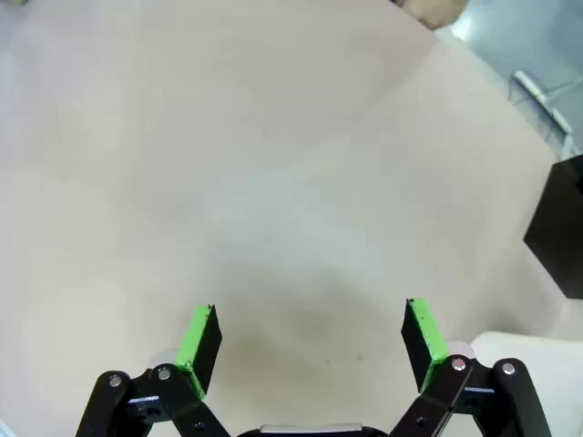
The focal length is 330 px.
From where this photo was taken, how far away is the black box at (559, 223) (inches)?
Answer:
Roughly 9.4 in
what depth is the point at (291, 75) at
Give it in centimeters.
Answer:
Roughly 26.5 cm
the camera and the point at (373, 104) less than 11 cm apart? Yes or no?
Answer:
No
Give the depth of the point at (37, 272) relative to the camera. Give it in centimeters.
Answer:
Roughly 22.4 cm
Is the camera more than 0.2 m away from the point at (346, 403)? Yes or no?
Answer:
Yes
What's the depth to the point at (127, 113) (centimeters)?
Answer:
Roughly 24.5 cm
